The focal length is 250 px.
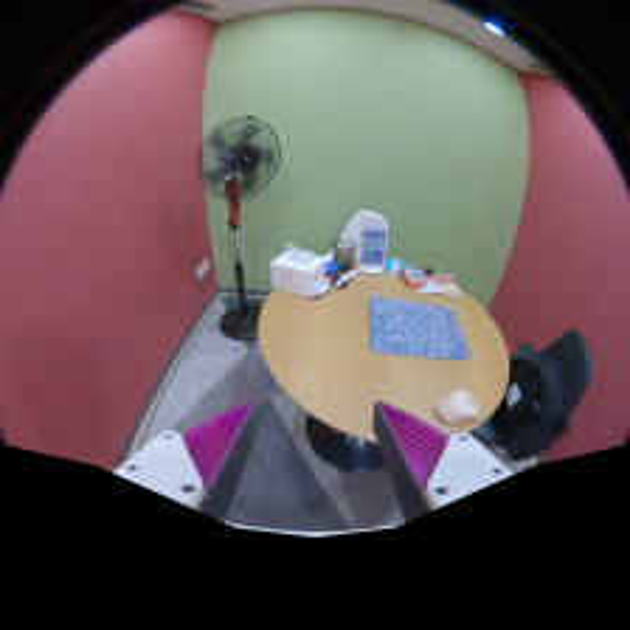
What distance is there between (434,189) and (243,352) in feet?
5.495

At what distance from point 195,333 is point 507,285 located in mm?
2502

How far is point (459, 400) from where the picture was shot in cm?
42.7

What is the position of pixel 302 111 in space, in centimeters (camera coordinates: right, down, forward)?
(-8.1, -124.9, 111.8)

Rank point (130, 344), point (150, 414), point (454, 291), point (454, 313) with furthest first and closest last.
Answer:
point (150, 414) → point (130, 344) → point (454, 291) → point (454, 313)

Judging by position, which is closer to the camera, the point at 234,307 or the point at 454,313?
the point at 454,313

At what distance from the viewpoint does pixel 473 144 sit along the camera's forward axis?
1.071 m

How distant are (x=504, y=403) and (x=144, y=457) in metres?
0.992

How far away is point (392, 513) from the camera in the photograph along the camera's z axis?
30.31 inches

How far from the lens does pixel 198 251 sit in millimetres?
1601

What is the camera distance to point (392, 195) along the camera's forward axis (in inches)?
56.33

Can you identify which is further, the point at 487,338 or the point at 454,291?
the point at 454,291

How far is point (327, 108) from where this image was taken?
3.595 ft

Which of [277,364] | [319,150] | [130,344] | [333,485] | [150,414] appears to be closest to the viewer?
[277,364]

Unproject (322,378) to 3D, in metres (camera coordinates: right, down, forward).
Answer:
(0.015, 0.142, 0.533)

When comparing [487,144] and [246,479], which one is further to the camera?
[487,144]

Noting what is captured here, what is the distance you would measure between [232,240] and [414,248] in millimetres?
1250

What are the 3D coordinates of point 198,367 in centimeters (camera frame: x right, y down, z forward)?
(-74.3, 33.5, 141.4)

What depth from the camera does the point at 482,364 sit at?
56.3cm

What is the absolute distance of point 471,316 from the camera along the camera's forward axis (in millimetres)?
737

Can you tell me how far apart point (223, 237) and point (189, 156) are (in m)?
0.718

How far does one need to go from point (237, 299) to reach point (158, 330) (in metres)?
0.852

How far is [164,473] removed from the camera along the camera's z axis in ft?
0.209
